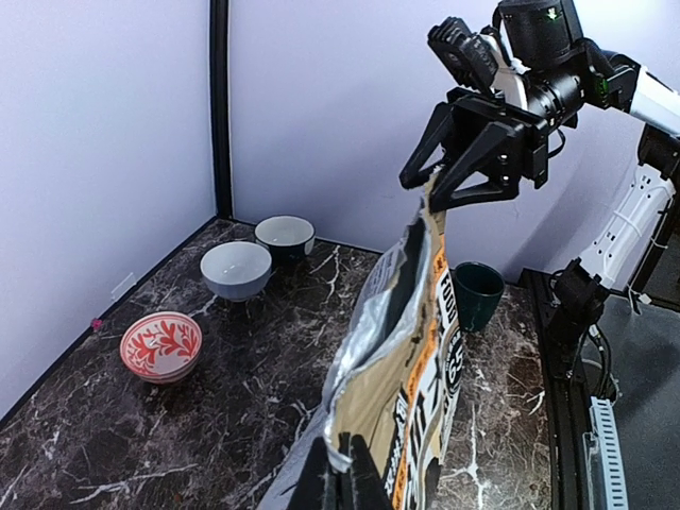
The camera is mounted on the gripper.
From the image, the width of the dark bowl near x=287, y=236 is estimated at 0.10 metres.
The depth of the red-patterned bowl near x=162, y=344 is 0.47 metres.
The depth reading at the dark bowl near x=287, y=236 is 0.68 metres.
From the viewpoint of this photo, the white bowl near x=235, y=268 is 0.60 metres away.
